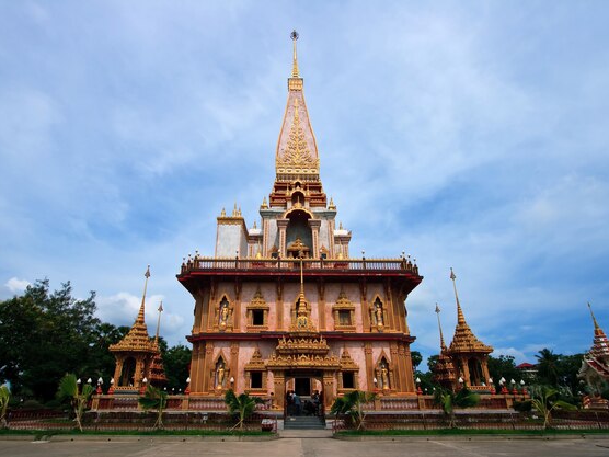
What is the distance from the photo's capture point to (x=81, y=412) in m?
17.5

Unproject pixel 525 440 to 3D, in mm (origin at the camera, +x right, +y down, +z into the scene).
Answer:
(8589, 8229, 15269)

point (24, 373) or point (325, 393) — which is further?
point (24, 373)

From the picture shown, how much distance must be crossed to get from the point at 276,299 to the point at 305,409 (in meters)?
7.25

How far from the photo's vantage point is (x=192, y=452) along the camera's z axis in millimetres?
12086

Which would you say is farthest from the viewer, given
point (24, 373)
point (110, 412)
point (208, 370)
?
point (24, 373)

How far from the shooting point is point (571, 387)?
182ft

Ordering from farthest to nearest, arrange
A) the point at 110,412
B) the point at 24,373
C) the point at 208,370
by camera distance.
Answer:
the point at 24,373 > the point at 208,370 > the point at 110,412

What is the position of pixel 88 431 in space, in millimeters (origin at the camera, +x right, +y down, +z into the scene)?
(-8989, 8428, 16368)

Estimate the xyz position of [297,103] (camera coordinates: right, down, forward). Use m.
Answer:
(-0.79, -14.04, 44.26)

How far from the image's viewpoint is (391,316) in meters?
27.0

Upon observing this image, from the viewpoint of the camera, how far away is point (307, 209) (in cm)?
3431

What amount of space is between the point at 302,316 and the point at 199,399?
22.8ft

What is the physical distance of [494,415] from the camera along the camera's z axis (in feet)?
59.1

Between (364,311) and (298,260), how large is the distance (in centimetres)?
573

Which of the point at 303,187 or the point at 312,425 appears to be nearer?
the point at 312,425

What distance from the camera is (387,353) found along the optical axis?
25.8 m

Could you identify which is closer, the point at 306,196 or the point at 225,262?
the point at 225,262

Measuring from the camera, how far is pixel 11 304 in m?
37.0

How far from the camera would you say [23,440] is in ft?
50.6

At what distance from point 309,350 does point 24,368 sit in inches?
1250

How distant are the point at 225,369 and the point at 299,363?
705cm

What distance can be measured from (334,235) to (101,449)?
1022 inches
